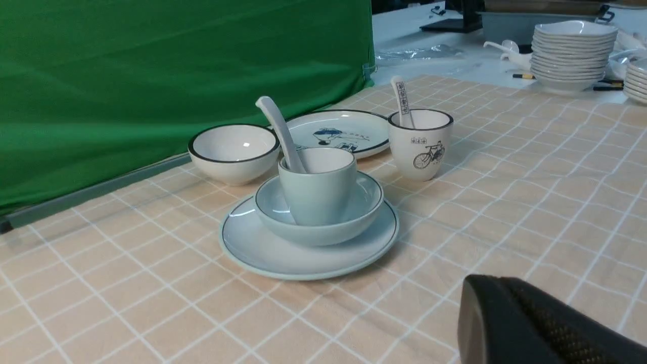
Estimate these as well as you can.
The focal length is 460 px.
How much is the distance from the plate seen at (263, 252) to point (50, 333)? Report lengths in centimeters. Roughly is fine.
18cm
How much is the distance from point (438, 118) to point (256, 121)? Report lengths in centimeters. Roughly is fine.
32cm
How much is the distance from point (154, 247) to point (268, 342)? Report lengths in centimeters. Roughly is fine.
19cm
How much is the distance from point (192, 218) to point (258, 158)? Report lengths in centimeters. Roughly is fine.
10cm
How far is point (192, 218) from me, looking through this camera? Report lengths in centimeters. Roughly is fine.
51cm
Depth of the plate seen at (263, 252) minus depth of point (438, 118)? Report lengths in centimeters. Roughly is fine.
-13cm
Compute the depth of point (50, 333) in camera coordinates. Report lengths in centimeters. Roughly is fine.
37cm
